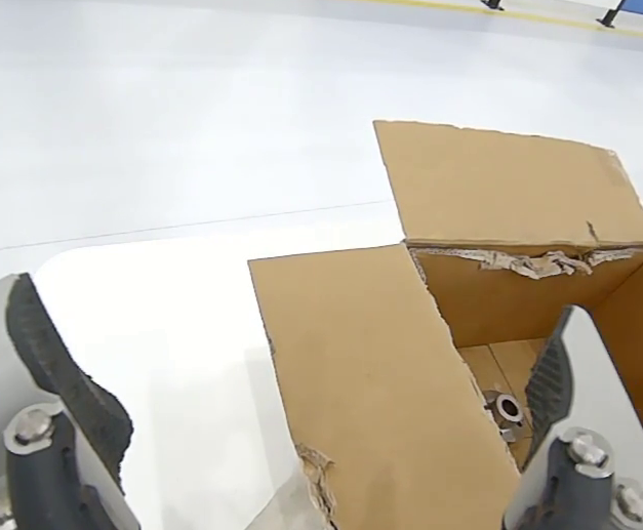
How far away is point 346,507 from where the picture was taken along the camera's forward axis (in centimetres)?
23.5

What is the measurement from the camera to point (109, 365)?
1.350ft

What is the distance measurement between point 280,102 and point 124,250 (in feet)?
5.401

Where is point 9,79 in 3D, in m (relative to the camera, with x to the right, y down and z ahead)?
(-1.080, -0.645, 1.668)

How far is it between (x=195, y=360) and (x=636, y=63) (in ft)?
14.094

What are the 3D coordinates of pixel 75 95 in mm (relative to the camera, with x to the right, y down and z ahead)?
(-858, -591, 1697)

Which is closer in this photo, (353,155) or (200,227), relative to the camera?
(200,227)

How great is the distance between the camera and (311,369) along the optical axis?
0.283m

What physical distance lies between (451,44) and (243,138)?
5.634 ft

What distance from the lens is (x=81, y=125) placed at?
63.15 inches

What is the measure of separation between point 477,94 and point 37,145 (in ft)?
6.694

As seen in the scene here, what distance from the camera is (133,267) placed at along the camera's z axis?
486mm

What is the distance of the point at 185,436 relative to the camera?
38.9cm

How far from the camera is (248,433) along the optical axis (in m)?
0.405

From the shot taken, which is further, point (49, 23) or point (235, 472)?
point (49, 23)

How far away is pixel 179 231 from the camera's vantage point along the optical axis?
4.640 feet

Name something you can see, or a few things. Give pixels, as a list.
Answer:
- round metal flange (505, 409)

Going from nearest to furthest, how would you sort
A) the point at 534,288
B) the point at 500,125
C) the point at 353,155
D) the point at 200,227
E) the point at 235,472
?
the point at 235,472, the point at 534,288, the point at 200,227, the point at 353,155, the point at 500,125
